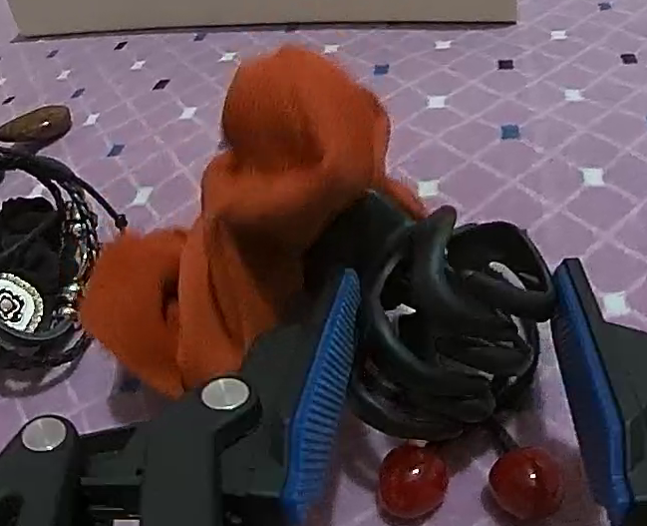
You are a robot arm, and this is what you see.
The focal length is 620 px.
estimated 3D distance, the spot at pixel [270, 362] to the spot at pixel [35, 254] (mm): 130
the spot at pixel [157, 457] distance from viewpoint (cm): 7.4
